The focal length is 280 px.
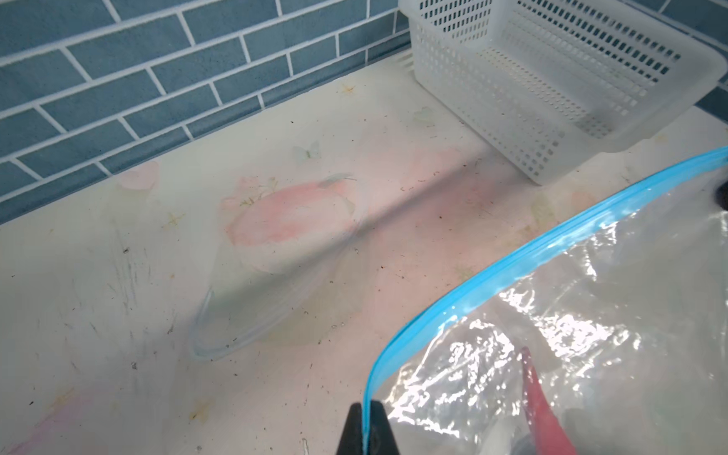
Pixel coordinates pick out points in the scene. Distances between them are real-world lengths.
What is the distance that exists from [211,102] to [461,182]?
38.8 cm

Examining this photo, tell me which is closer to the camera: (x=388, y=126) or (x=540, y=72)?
(x=388, y=126)

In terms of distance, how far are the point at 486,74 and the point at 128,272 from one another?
47.4cm

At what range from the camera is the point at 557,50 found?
0.47 meters

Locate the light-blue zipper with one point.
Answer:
(515, 256)

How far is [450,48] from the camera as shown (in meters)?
0.38

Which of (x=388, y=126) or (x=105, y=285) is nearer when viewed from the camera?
(x=105, y=285)

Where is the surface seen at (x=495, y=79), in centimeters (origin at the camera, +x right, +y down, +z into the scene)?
(15.2, -15.9, 33.9)

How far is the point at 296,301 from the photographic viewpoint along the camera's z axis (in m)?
0.31

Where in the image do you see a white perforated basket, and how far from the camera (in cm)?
[559,65], 47.7 cm

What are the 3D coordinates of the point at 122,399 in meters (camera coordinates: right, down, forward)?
(-0.233, 0.155, 0.257)

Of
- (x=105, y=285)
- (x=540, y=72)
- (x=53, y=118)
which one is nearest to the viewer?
(x=105, y=285)

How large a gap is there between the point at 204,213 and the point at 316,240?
15.3cm

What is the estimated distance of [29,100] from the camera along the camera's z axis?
32.2cm

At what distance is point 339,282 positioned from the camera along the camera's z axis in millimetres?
318

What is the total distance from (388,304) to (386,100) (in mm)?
325

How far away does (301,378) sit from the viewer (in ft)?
0.88

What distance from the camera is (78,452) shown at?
0.773 feet

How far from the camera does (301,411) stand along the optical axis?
25.3 centimetres
